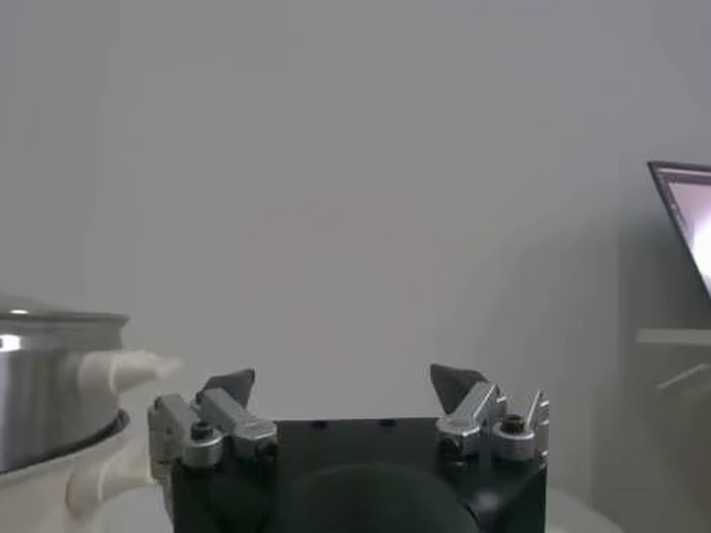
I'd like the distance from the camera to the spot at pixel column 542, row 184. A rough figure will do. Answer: Its depth is about 74 cm.
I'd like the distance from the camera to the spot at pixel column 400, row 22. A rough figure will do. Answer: Its depth is about 73 cm.
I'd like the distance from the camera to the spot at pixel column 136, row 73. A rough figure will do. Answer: Its depth is about 67 cm.
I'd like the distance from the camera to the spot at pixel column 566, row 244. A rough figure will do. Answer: Its depth is about 74 cm.
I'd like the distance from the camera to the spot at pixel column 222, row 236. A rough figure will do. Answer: Its depth is about 67 cm.
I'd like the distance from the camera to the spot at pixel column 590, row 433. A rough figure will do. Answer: Its depth is about 71 cm.
